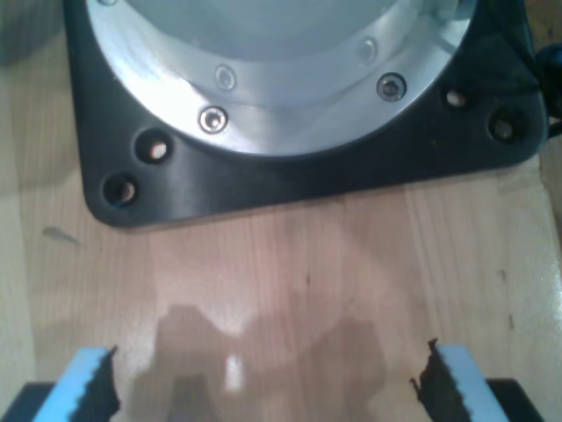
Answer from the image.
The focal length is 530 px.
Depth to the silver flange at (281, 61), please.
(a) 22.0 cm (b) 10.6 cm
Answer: b
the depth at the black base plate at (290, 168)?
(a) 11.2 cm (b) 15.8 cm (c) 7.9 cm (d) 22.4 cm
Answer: b
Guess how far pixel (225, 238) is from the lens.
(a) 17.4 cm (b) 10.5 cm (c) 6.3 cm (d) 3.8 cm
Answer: a
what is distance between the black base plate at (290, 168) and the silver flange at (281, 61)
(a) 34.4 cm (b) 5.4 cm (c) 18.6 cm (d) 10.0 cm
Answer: b
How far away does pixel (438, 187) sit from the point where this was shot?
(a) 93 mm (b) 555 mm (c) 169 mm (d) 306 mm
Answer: c
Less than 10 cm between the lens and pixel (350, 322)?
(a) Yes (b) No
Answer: b
